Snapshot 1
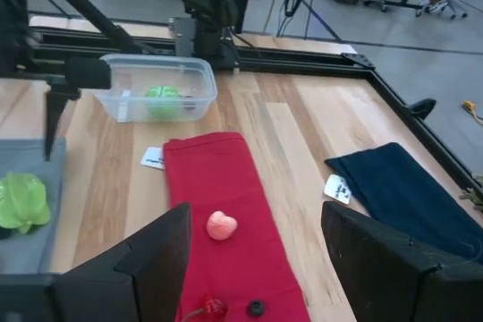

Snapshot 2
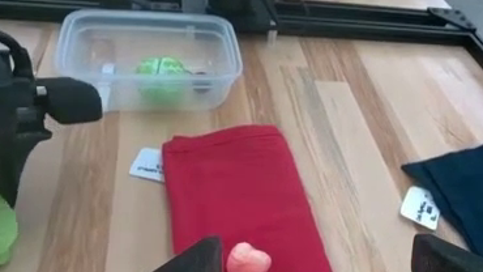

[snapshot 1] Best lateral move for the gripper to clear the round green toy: right.
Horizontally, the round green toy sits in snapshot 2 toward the left.
